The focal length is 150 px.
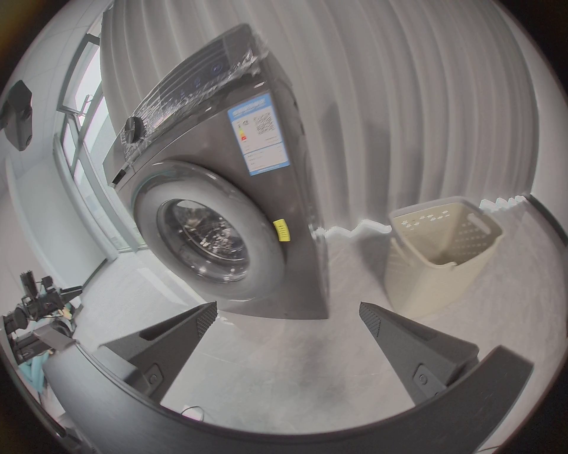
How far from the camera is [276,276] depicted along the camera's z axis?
0.407m

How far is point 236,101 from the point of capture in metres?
0.177

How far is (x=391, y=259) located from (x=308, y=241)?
36.1cm

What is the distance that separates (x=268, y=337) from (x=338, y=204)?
0.755 metres

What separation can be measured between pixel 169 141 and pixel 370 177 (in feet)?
2.841

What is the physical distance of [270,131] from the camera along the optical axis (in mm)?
200

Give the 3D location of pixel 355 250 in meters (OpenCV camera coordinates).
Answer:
(0.394, 0.133, 0.804)

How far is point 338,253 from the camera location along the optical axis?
82.7cm

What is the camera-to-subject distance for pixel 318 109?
573mm

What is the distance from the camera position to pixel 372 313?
0.084 metres

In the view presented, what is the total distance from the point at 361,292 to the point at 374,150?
2.252 feet

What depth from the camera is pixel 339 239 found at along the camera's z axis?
35.93 inches

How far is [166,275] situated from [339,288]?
4.549 feet

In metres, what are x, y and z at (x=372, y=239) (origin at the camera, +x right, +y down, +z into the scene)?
(0.513, 0.076, 0.824)

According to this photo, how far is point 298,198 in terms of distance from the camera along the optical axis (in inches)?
10.27

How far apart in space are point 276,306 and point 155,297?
3.630 ft

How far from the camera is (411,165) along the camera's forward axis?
62.1 cm

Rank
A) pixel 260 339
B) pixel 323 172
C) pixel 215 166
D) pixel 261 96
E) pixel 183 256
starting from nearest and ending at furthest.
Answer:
pixel 261 96, pixel 215 166, pixel 183 256, pixel 260 339, pixel 323 172

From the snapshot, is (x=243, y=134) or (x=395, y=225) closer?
(x=243, y=134)

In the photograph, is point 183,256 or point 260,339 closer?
point 183,256

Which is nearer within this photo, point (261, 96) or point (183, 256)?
point (261, 96)

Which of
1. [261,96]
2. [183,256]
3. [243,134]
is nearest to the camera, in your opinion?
[261,96]

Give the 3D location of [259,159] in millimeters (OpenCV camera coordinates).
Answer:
(-40, -106, 229)
